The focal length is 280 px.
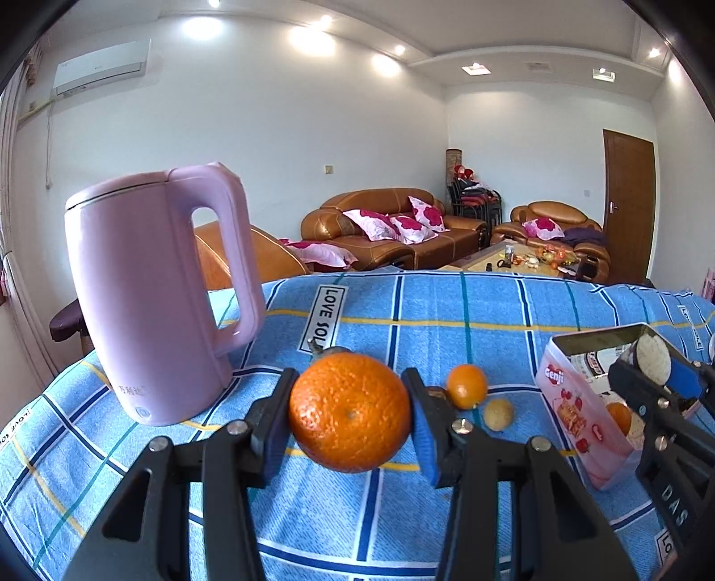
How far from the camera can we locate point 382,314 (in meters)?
0.30

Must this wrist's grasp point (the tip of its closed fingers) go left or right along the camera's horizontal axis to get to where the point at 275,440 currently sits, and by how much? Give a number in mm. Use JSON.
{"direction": "left", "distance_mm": 22}

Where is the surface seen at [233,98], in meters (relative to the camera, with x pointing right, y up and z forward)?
(-0.944, 1.685, 1.598)

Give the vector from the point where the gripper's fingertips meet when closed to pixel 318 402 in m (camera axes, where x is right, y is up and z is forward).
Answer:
(-0.010, 0.003, -0.045)

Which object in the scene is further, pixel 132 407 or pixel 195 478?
pixel 132 407

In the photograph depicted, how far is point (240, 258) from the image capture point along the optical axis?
20.1cm

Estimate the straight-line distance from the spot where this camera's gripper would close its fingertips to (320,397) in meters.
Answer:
0.05

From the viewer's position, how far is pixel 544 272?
136.3 cm

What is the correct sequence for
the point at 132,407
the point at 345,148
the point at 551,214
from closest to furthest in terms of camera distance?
the point at 132,407
the point at 345,148
the point at 551,214

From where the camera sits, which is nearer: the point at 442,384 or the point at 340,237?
the point at 442,384

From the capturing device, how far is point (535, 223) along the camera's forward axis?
263.9cm

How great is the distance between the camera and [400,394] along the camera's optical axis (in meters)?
0.09

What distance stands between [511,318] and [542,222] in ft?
10.96

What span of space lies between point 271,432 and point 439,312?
249 mm

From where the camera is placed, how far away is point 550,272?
4.520 ft

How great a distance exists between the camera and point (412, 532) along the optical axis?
0.12 m

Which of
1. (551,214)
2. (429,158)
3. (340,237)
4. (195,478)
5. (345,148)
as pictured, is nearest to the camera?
(195,478)

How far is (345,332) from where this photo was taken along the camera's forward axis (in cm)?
28.8

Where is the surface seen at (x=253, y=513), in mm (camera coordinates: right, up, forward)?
(-60, -130, 127)

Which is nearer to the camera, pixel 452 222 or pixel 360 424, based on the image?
pixel 360 424

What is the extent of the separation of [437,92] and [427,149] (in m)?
1.22

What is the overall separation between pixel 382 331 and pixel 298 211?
91.09 inches

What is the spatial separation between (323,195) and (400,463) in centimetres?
262.4

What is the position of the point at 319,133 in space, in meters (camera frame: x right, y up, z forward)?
(-0.291, 1.656, 2.243)

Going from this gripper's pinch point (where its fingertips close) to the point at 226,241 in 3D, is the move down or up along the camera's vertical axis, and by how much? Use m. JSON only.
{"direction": "up", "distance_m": 0.085}

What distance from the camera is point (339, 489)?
148 millimetres

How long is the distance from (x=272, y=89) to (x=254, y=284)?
2.52 meters
